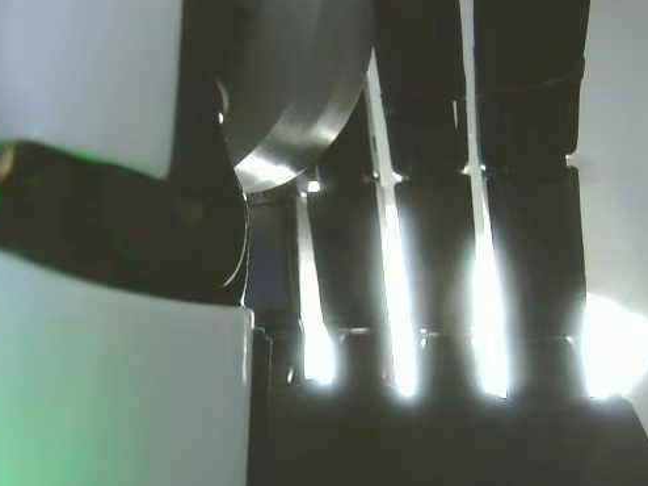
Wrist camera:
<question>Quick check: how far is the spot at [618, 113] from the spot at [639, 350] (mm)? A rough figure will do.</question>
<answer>159</answer>
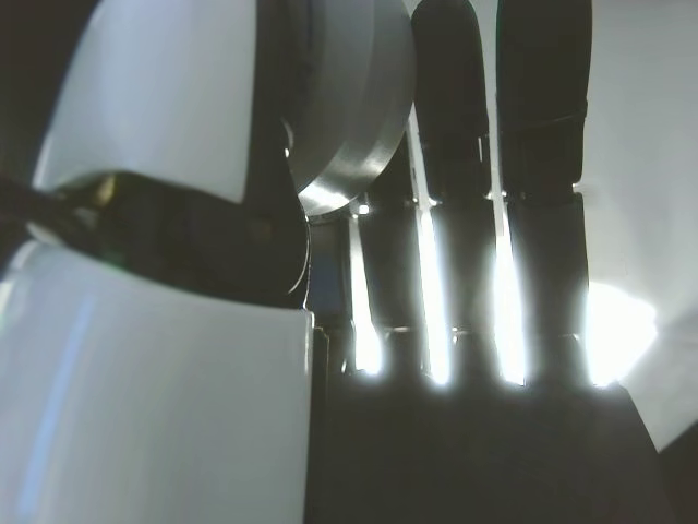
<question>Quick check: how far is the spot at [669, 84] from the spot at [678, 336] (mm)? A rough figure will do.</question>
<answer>190</answer>
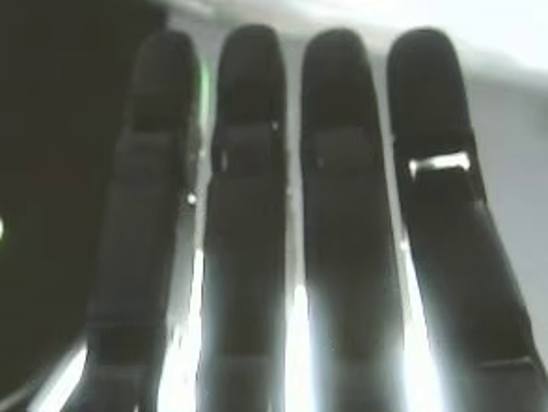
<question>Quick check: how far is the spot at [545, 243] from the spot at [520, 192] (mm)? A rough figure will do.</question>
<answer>36</answer>
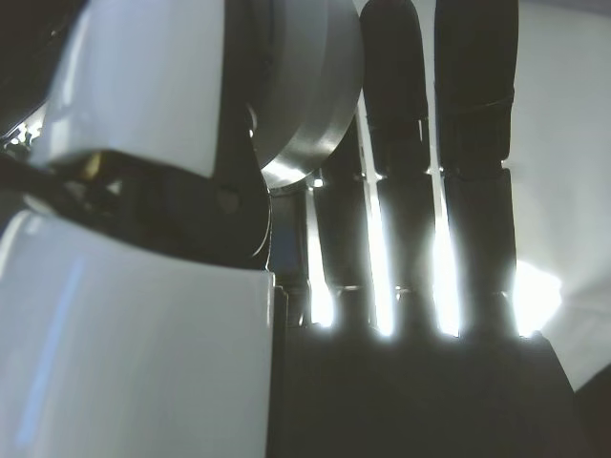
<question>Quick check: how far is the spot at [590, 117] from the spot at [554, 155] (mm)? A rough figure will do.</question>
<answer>39</answer>
